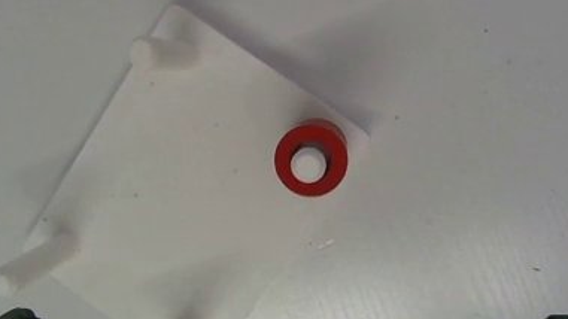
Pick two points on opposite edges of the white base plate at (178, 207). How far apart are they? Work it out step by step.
True size ~ 15.6 cm
Edges: (110, 315), (274, 71)
Apparent size = sqrt((274 - 110)**2 + (315 - 71)**2) = 294 px
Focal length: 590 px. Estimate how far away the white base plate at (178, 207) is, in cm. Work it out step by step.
Distance from the camera = focal length * true size / apparent size = 590 * 15.6 / 294 = 31.3 cm
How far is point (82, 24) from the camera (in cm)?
30.4
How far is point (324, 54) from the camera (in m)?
0.290
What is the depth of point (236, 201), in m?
0.296
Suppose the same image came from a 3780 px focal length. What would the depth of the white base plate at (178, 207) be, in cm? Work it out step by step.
Distance from the camera = focal length * true size / apparent size = 3780 * 15.6 / 294 = 200.6 cm
